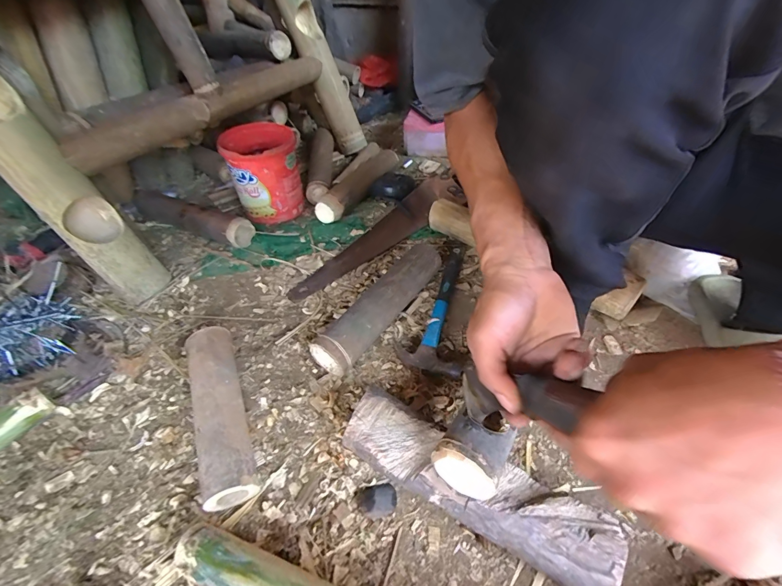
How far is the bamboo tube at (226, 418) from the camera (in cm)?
44.4
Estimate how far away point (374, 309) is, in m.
0.528
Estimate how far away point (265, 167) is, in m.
0.688
